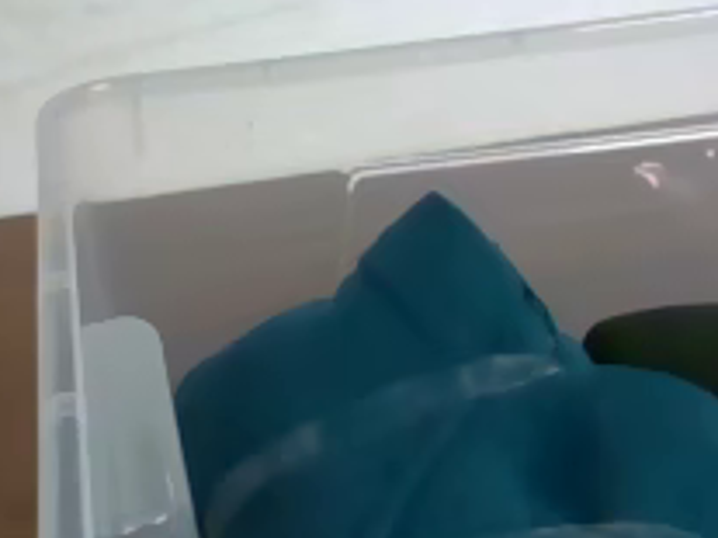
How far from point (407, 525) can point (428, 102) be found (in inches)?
5.86

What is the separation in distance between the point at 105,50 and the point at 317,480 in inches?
13.79

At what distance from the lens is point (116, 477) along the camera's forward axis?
0.596 ft

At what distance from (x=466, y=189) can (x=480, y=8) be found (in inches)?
10.54

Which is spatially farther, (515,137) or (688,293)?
(688,293)

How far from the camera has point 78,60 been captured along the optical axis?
57.6 centimetres

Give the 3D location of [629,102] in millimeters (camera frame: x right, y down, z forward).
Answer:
(82, -52, 396)

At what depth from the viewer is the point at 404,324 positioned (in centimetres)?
33.4

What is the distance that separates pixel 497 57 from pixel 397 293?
0.084 metres

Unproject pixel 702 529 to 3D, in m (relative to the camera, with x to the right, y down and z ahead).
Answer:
(0.075, 0.060, 0.279)

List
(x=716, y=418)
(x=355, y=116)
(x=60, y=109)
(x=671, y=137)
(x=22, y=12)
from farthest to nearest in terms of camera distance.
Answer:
(x=22, y=12), (x=671, y=137), (x=355, y=116), (x=60, y=109), (x=716, y=418)

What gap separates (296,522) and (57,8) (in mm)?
363

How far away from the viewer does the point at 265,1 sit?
0.596 m

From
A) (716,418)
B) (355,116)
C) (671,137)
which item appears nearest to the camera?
(716,418)

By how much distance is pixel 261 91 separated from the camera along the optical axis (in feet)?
1.164

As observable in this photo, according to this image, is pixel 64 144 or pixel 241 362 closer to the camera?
pixel 64 144

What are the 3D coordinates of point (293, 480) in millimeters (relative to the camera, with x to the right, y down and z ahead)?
(-18, 56, 299)

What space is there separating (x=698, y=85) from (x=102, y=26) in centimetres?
29.8

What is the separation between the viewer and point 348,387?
32.1 cm

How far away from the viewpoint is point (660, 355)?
374 millimetres

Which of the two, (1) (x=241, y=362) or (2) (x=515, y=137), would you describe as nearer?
(1) (x=241, y=362)

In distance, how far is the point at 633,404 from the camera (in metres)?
0.301

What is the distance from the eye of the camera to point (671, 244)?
42.4 centimetres
